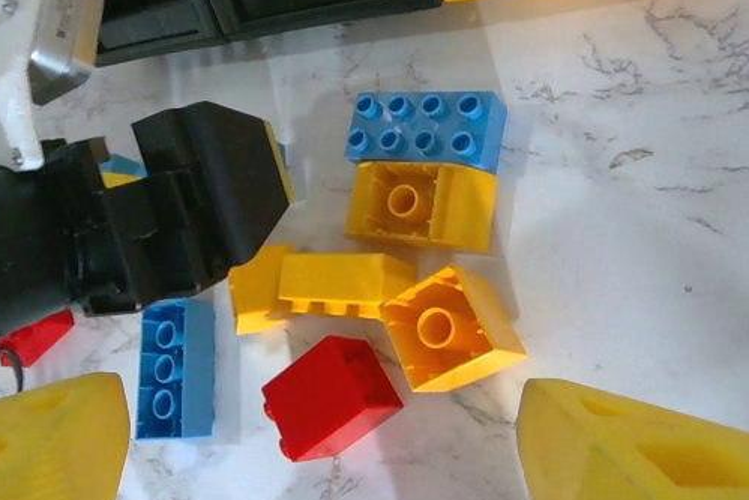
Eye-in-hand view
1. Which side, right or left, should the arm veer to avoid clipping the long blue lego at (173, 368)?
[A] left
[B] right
B
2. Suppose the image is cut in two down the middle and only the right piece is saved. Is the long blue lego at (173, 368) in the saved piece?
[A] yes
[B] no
B
